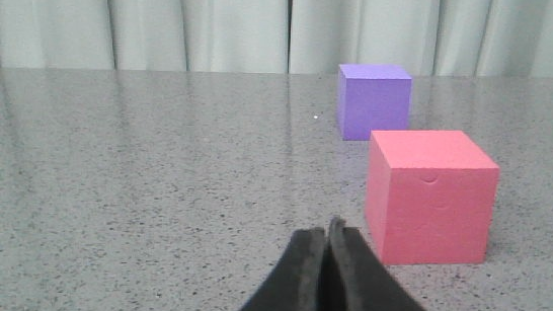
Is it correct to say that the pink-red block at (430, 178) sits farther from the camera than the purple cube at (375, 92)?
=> No
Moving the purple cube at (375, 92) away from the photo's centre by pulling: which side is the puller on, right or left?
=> Right
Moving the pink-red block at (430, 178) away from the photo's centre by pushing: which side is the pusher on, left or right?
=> Left
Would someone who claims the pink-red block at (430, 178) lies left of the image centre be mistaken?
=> Yes
